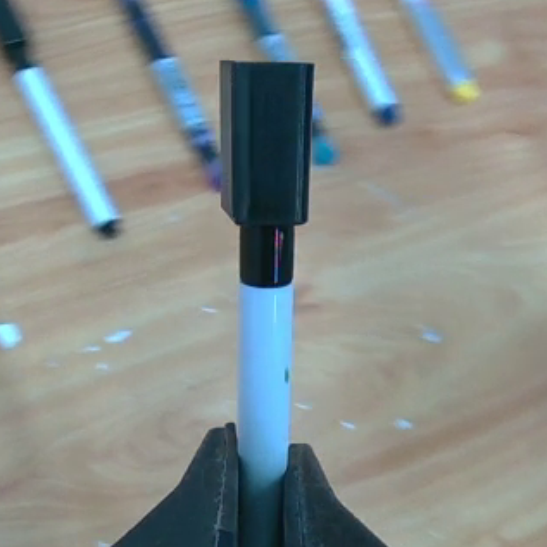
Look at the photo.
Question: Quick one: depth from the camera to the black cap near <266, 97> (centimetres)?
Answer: 9.2 centimetres

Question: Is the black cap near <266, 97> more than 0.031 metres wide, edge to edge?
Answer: no

